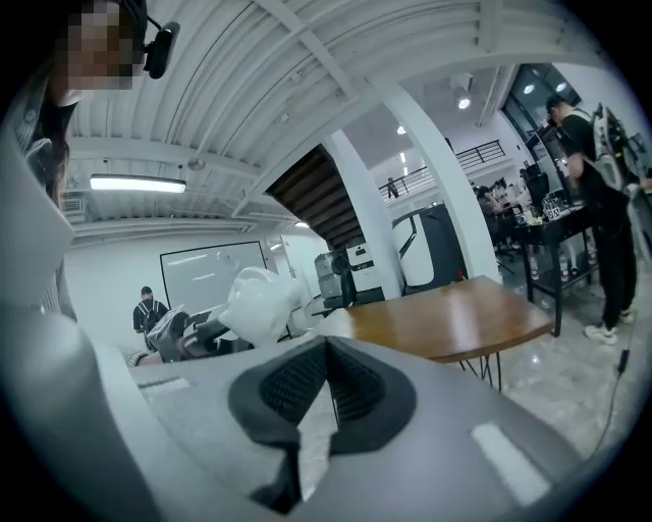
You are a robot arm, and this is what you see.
Let me know the depth of the spot at (371, 333). Answer in feet. About 1.9 feet.
Which is the more faraway one, the spot at (367, 203) or the spot at (427, 246)? The spot at (367, 203).
In this photo, does the spot at (311, 151) lie less than 4.1 feet from the point the shot was taken from? (yes/no) No.
